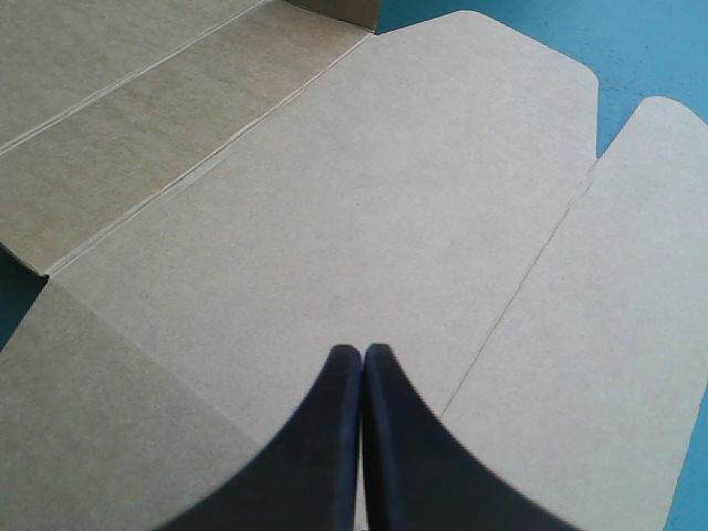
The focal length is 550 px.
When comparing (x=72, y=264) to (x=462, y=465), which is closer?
(x=462, y=465)

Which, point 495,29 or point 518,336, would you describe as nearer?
point 518,336

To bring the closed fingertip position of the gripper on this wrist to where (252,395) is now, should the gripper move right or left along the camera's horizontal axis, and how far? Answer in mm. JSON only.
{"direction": "left", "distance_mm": 46}

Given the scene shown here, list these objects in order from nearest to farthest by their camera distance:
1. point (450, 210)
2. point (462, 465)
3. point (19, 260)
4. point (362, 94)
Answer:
point (462, 465), point (19, 260), point (450, 210), point (362, 94)

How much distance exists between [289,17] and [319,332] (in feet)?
0.905

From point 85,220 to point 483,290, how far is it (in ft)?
0.705

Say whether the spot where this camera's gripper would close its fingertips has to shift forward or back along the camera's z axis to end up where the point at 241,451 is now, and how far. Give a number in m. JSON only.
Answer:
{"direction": "forward", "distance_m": 0.107}

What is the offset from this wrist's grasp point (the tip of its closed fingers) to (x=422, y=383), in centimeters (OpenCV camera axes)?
(3.1, 3.5, 13.4)

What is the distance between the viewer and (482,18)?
1.503 feet

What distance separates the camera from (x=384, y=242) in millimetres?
304

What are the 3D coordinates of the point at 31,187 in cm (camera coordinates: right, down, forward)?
(-17.6, -2.9, 30.2)

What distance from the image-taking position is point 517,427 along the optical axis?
9.80 inches

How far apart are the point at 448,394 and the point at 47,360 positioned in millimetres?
181

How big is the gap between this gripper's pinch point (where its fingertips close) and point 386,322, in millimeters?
152

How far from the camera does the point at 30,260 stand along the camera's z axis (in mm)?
273

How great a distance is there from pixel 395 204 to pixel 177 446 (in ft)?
0.567

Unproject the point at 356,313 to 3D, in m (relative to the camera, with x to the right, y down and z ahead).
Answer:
(0.002, 0.037, 0.275)

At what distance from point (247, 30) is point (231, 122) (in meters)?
0.103

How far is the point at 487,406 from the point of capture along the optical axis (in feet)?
0.831

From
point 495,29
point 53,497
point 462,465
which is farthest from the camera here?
point 495,29

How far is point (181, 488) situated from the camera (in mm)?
219

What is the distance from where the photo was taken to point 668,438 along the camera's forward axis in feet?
0.832

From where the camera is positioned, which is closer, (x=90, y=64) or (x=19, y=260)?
(x=19, y=260)

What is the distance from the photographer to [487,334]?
0.906 feet

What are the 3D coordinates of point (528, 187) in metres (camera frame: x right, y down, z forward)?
(0.110, -0.033, 0.343)

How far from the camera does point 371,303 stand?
0.916 ft

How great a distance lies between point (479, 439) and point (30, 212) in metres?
0.253
